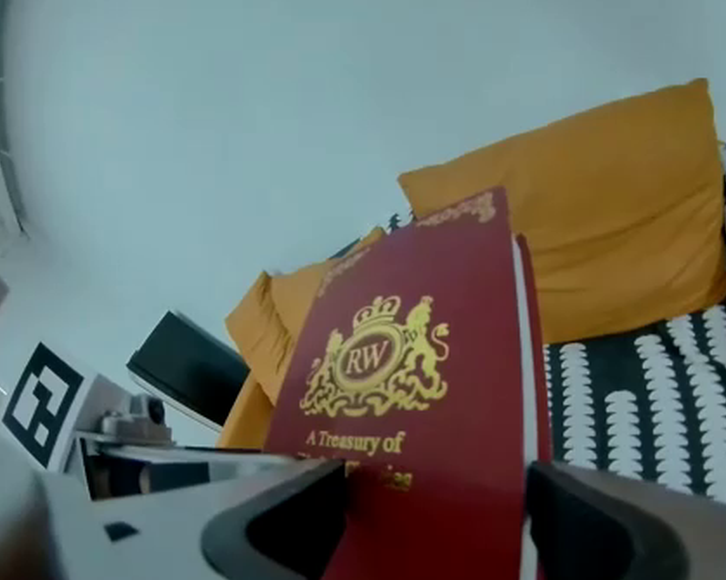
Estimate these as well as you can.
point x=652, y=341 z distance from camera: 22.9 cm
measured depth of point x=487, y=315: 8.4 cm
viewer distance to point x=229, y=373: 150.5 cm
point x=475, y=528 camera distance: 4.9 cm
farther object (point x=666, y=343 | point x=513, y=471): Point x=666, y=343
point x=565, y=99 depth value: 32.5 cm
direct distance point x=565, y=99–point x=475, y=528: 58.3 cm
